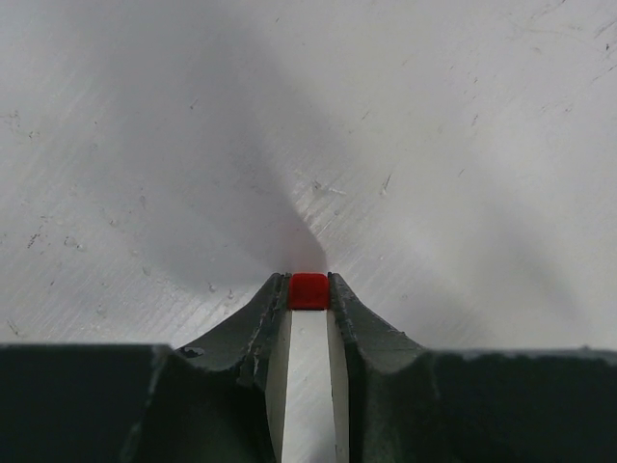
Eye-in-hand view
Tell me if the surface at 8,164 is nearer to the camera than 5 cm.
No

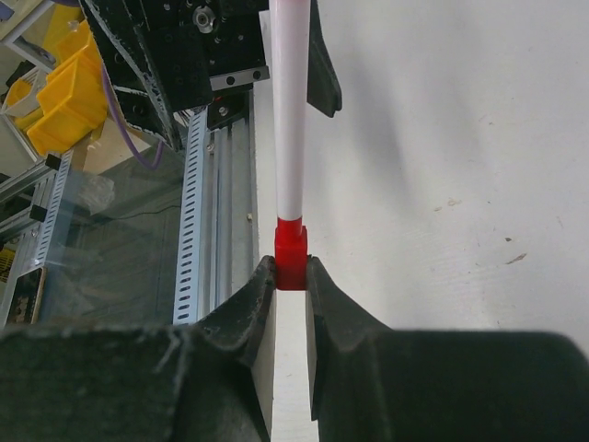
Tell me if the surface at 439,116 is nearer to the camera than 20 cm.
No

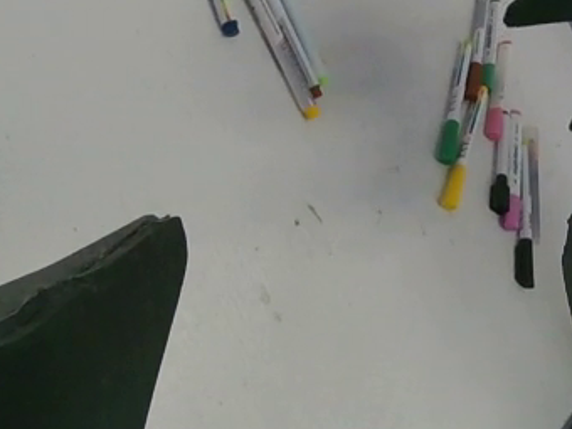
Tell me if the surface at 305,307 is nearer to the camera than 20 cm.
No

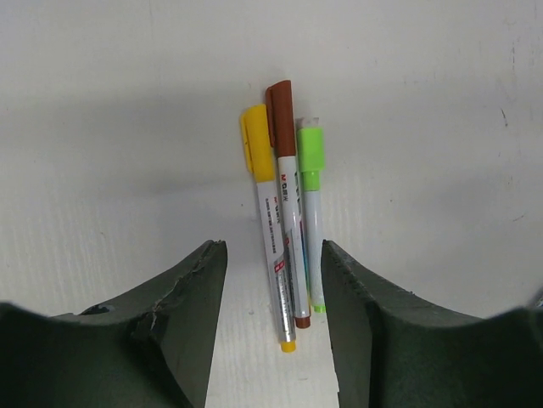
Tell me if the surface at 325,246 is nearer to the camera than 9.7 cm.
No

